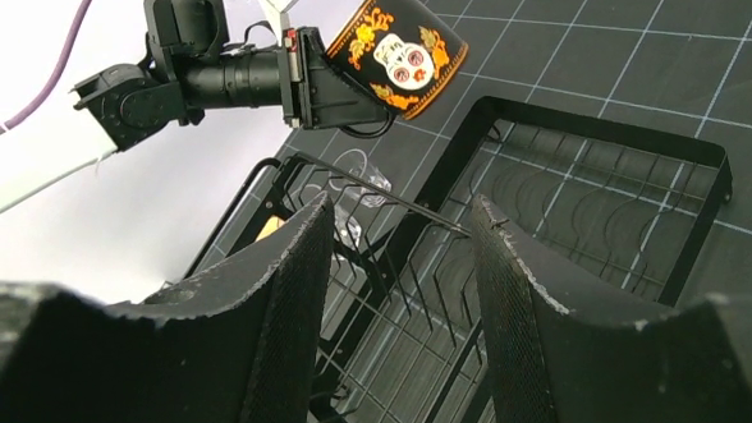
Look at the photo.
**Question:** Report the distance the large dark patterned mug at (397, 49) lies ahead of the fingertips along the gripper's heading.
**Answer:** 29.0 centimeters

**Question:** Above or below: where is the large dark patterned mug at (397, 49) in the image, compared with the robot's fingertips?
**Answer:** above

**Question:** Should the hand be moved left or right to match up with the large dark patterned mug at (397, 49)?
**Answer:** left

